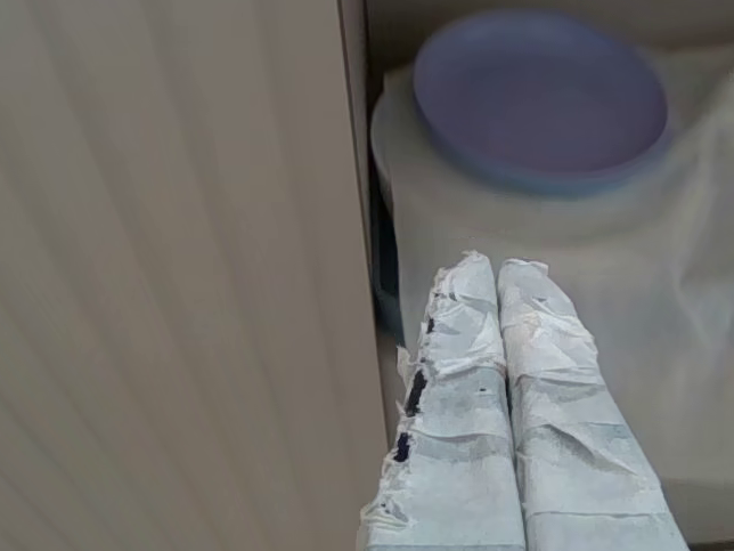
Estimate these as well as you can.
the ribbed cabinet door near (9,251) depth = 0.405 m.
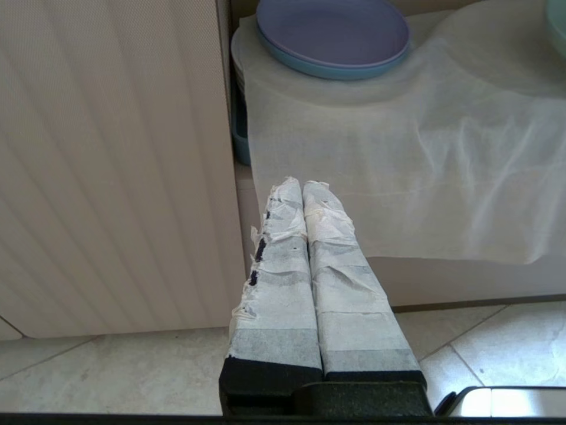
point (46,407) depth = 0.635 m.
